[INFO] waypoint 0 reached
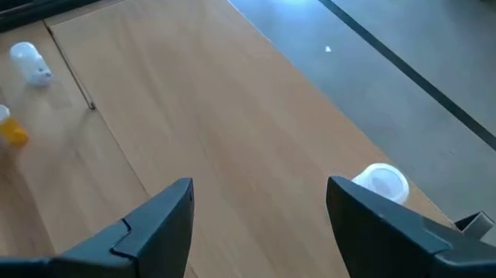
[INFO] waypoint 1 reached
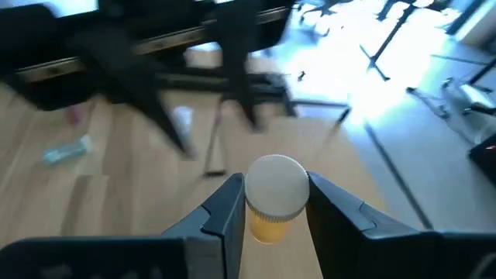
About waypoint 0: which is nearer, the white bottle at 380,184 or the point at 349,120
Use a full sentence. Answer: Comparing the white bottle at 380,184 with the point at 349,120, the nearer to the camera is the white bottle at 380,184.
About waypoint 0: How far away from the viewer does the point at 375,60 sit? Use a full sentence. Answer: The point at 375,60 has a depth from the camera of 70.0 inches.
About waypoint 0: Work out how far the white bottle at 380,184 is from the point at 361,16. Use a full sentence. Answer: The vector from the white bottle at 380,184 to the point at 361,16 has a length of 78.2 inches.
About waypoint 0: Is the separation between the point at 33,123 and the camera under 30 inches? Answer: Yes
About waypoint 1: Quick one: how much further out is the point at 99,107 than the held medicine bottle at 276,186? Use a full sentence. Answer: Subtracting the depth of the held medicine bottle at 276,186 from that of the point at 99,107 gives 15.0 inches.
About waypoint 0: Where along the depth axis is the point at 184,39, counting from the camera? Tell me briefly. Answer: The depth of the point at 184,39 is 13.7 inches.
